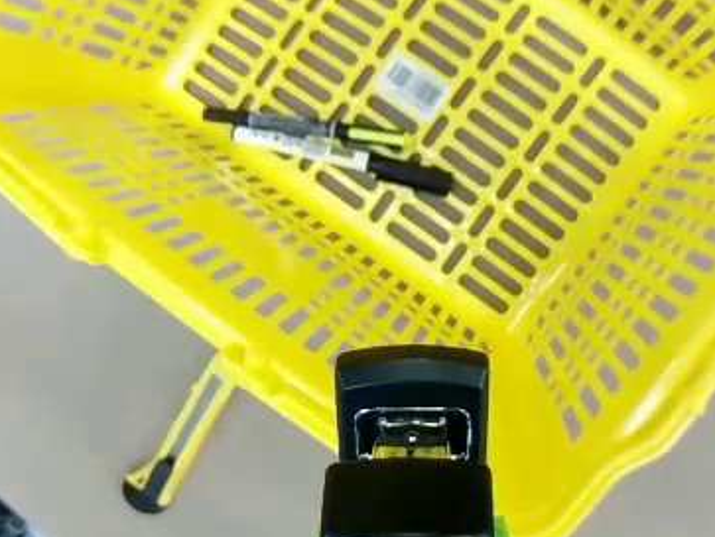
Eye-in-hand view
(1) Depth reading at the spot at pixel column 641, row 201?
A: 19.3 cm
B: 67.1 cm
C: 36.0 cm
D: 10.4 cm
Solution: C
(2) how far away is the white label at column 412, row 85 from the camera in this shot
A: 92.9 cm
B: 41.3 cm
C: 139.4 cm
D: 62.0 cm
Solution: B
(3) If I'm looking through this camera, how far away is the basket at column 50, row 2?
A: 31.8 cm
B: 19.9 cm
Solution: A
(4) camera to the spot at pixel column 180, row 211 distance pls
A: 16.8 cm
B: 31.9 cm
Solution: B
